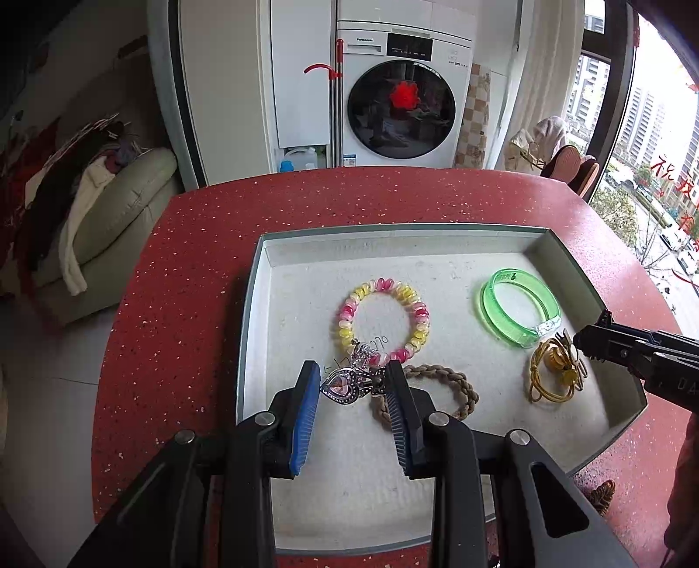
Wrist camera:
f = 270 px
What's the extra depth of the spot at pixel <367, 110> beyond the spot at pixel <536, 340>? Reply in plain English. Estimated 784 millimetres.
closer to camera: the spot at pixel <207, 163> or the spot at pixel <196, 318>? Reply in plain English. the spot at pixel <196, 318>
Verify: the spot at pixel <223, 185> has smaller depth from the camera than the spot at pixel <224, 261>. no
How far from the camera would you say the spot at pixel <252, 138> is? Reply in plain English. Depth: 757 millimetres.
